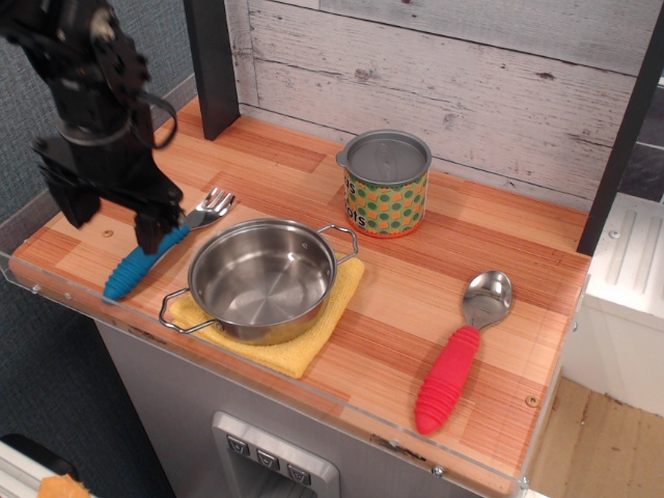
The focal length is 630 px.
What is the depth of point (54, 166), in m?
0.401
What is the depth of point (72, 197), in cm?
41.5
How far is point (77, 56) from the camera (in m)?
0.283
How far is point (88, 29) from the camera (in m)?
0.284
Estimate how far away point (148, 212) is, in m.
0.395
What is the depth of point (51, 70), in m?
0.324
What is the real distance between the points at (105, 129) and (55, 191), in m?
0.089
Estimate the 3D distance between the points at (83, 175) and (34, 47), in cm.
11.8
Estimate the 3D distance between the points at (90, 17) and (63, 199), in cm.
16.2
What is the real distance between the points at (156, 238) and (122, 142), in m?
0.067
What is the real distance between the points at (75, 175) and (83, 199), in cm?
2.6
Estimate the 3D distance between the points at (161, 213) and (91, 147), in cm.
6.4
